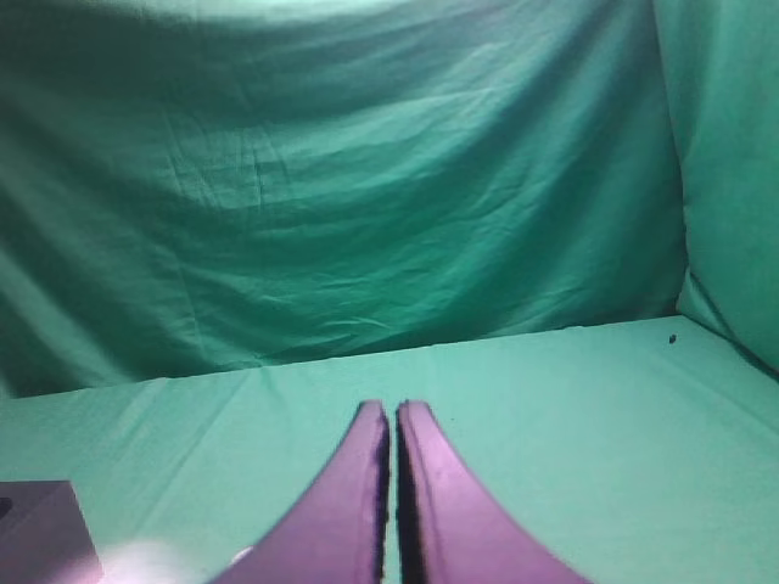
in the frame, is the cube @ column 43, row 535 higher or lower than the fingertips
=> lower
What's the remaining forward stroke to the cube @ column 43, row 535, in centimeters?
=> 18.4
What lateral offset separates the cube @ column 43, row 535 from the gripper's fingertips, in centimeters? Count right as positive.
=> -21.6
